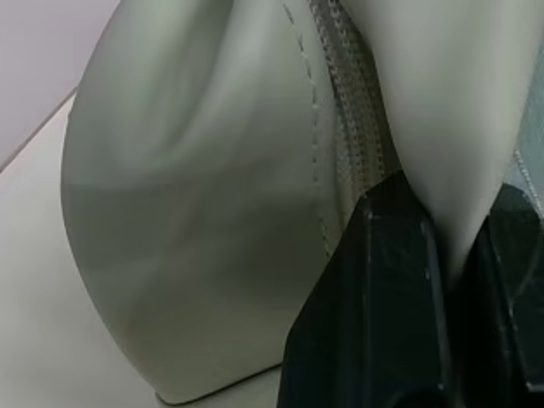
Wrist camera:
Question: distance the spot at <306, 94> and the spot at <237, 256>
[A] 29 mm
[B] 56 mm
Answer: A

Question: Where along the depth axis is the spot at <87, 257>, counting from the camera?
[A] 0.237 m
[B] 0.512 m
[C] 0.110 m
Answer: C

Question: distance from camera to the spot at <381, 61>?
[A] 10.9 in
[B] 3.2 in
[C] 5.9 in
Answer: B

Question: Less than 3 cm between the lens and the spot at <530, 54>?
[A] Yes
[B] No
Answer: B

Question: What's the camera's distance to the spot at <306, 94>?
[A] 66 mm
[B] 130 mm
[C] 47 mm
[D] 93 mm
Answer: D

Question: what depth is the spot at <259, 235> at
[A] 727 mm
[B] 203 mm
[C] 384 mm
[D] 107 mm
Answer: D

